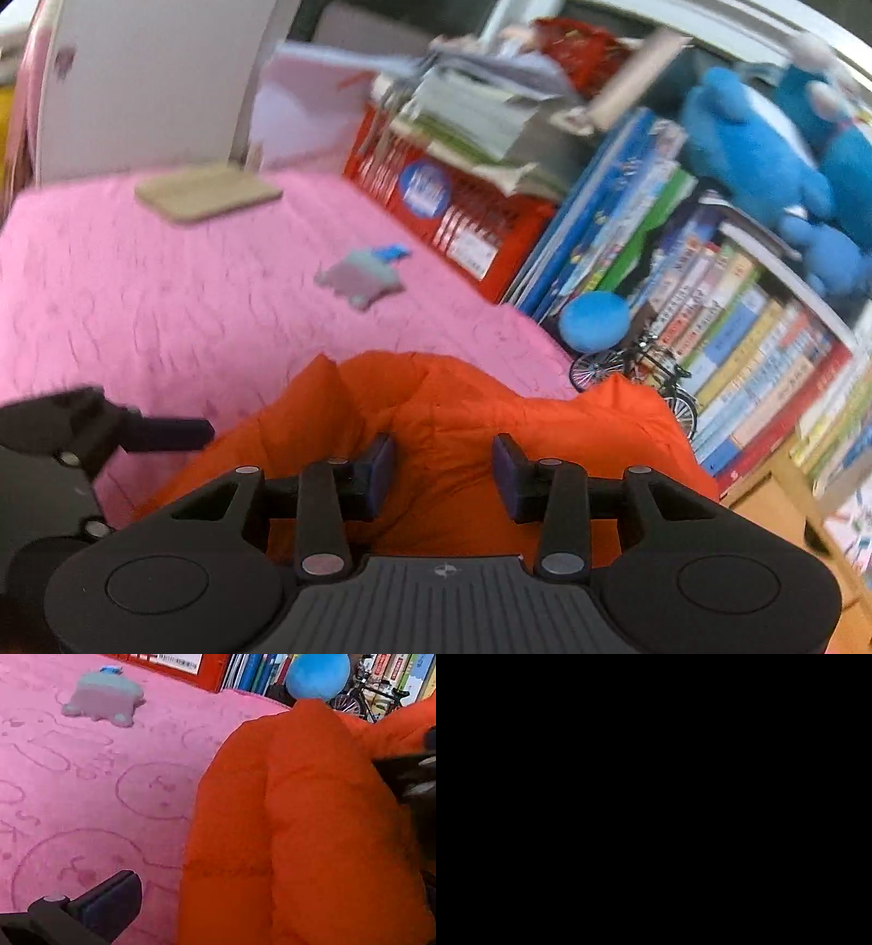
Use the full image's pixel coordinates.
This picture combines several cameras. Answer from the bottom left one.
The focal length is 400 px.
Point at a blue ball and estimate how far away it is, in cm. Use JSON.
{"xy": [318, 671], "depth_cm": 43.3}
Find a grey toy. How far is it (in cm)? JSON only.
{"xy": [102, 698], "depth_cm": 32.1}
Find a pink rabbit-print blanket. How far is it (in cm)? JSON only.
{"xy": [6, 781], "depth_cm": 19.6}
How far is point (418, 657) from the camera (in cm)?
47.8
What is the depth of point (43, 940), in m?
0.07
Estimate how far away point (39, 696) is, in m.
0.30
